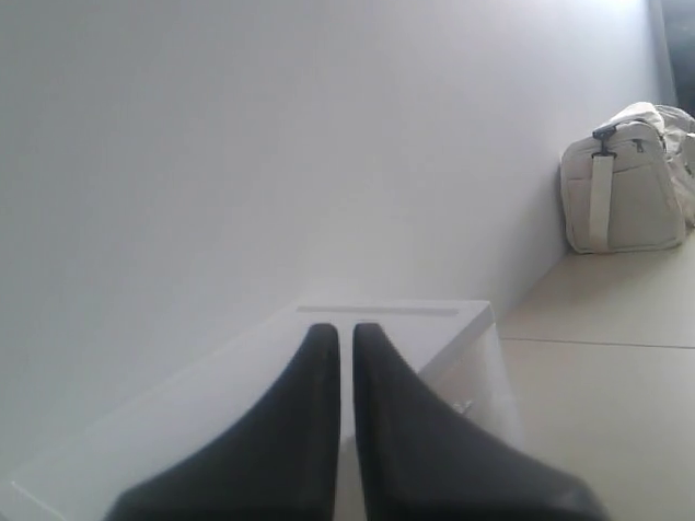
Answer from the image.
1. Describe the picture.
A beige bag rests on a pale surface by a plain wall, with a white ledge or box-like structure nearby and two dark gripper fingers in the foreground.
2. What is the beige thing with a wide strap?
It is a fabric bag.
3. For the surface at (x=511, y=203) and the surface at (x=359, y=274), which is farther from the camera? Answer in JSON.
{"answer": "surface at (x=511, y=203)"}
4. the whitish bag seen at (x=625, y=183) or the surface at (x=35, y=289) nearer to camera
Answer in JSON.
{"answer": "surface at (x=35, y=289)"}
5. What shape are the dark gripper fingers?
Long, narrow and widening downwards
